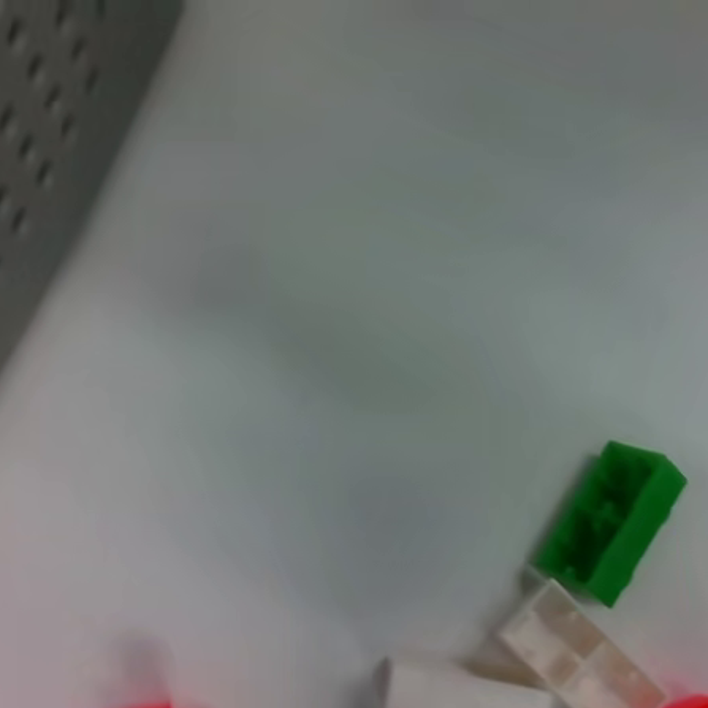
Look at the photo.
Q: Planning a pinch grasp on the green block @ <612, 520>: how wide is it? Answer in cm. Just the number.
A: 2.0
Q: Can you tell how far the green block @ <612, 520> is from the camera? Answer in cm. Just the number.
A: 19.5
